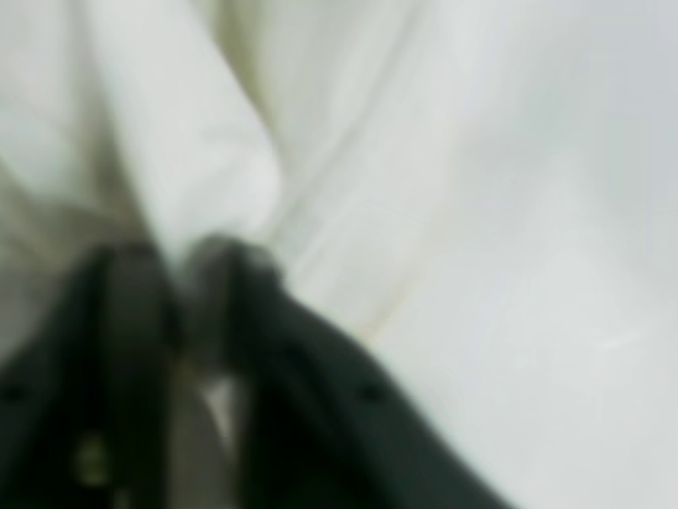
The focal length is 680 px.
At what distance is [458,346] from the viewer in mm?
153

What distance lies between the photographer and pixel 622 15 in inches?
5.95

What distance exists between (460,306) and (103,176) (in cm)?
7.9

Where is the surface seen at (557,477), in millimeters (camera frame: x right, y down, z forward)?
(47, 49, 157)

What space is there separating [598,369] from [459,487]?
0.312 feet

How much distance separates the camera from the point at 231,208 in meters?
0.126

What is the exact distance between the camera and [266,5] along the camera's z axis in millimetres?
127

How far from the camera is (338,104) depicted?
129mm

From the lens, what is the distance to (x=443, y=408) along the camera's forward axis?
15.3 centimetres

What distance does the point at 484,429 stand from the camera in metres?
0.154

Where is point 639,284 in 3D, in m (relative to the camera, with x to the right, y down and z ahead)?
(0.060, 0.007, 0.156)

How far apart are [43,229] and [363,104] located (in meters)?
0.064

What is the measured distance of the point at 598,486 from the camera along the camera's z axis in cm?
15.9

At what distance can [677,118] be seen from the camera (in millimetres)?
154

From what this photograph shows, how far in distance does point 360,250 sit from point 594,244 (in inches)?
2.04

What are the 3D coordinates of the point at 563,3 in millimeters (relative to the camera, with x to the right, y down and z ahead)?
(42, -48, 150)

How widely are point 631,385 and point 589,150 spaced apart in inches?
1.98
